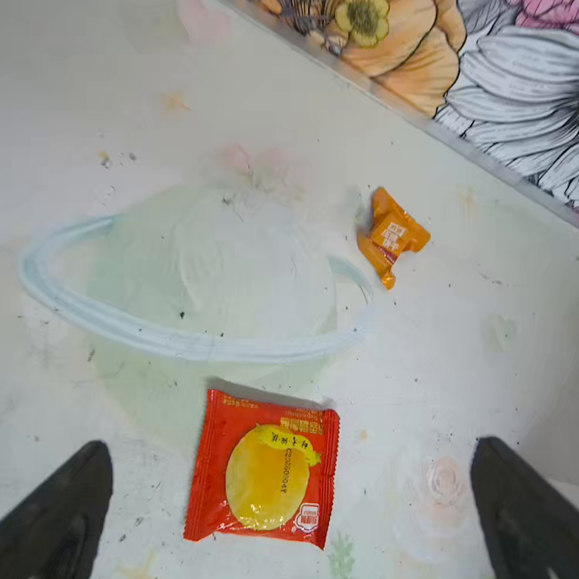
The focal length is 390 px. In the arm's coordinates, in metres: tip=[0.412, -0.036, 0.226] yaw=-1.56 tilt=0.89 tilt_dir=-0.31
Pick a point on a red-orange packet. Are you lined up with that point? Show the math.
Red-orange packet: at (265, 468)
Going straight down, the gripper lands at: (181, 425)
Error right in the image ≈ 0.056 m
Error up in the image ≈ -0.026 m
Image right, in the arm's axes = (cos(yaw), sin(yaw)) = (cos(-1.56), sin(-1.56)) = (0.011, -1.000)
Image up, in the arm's axes = (-sin(yaw), cos(yaw)) = (1.000, 0.011)
Move = error right * image right + error up * image up = 0.056 * (0.011, -1.000) + (-0.026) * (1.000, 0.011) = (-0.025, -0.056) m
New position = tip + move = (0.412, -0.036) + (-0.025, -0.056) = (0.387, -0.092) m
Distance to move = sqrt((-0.025)^2 + (-0.056)^2) = 0.061 m
Lined up (within 0.02 m)? 0.061 >= 0.02, so no
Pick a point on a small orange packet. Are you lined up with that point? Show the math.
Small orange packet: at (396, 236)
Going straight down, the gripper lands at: (181, 425)
Error right in the image ≈ 0.177 m
Error up in the image ≈ 0.148 m
Image right, in the arm's axes = (cos(yaw), sin(yaw)) = (cos(-1.56), sin(-1.56)) = (0.011, -1.000)
Image up, in the arm's axes = (-sin(yaw), cos(yaw)) = (1.000, 0.011)
Move = error right * image right + error up * image up = 0.177 * (0.011, -1.000) + 0.148 * (1.000, 0.011) = (0.150, -0.175) m
New position = tip + move = (0.412, -0.036) + (0.150, -0.175) = (0.562, -0.211) m
Distance to move = sqrt(0.150^2 + (-0.175)^2) = 0.230 m
Lined up (within 0.02 m)? 0.230 >= 0.02, so no
